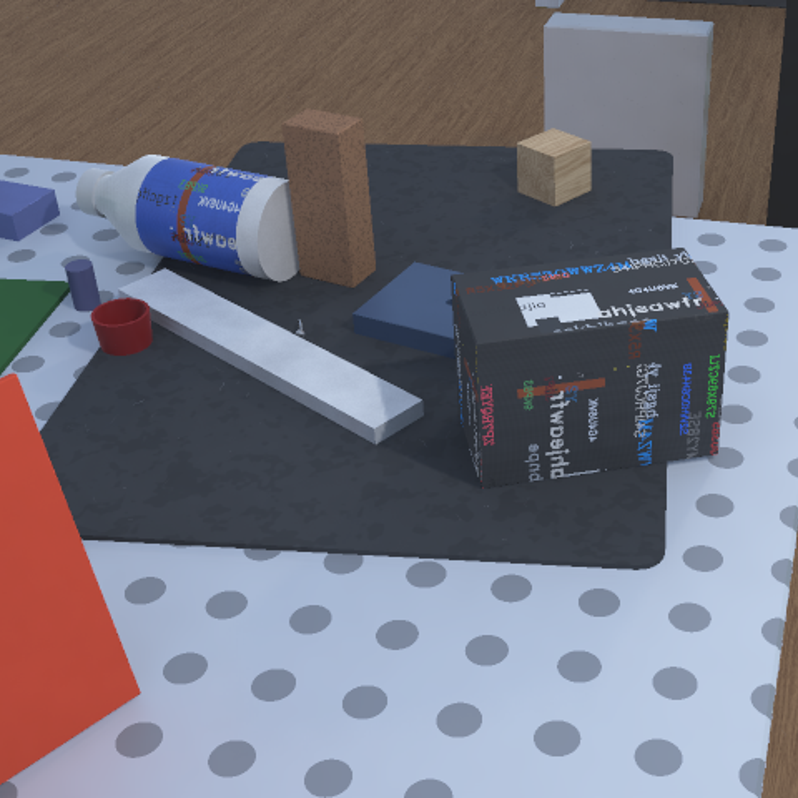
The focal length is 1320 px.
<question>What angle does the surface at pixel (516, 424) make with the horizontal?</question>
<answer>90°</answer>
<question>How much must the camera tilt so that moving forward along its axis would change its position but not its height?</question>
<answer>33°</answer>
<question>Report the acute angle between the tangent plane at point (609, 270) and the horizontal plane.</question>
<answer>0°</answer>
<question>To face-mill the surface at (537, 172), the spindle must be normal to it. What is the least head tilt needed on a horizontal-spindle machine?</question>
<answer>0°</answer>
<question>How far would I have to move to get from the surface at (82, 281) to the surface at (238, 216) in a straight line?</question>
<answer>0.099 metres</answer>
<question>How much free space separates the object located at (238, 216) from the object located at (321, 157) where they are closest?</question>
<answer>0.004 metres</answer>
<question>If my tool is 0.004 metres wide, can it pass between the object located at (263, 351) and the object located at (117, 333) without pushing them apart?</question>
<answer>yes</answer>
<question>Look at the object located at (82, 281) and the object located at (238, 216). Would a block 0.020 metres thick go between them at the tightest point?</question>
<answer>yes</answer>
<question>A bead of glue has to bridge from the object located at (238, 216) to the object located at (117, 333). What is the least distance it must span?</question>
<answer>0.057 metres</answer>
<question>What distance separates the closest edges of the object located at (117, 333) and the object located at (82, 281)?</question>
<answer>0.036 metres</answer>
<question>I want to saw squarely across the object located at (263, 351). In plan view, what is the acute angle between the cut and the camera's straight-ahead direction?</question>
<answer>46°</answer>
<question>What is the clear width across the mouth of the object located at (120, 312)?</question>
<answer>0.028 metres</answer>
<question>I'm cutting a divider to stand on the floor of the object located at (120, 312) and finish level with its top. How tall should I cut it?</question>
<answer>0.015 metres</answer>
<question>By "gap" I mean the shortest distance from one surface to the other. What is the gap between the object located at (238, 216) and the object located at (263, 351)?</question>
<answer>0.012 metres</answer>
